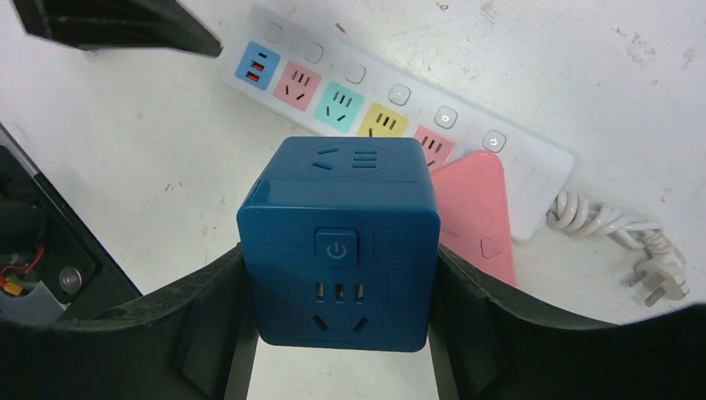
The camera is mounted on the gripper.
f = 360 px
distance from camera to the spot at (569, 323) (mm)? 61 mm.
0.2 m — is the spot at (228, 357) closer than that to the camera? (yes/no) Yes.
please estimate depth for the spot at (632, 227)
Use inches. 10.9 in.
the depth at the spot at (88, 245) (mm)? 405 mm.
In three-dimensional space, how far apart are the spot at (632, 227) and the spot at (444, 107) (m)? 0.172 m.
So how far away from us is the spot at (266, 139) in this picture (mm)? 353 mm.
